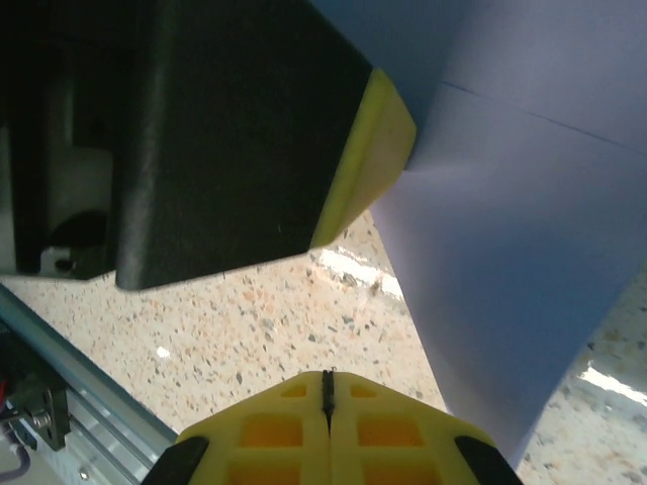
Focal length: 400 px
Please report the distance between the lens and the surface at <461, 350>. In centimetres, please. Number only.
10.9
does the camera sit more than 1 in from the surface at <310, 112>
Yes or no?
yes
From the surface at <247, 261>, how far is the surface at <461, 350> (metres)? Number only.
0.069
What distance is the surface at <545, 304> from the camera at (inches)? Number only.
3.7
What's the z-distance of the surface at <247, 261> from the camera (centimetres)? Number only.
7.3
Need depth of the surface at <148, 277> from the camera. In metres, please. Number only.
0.067
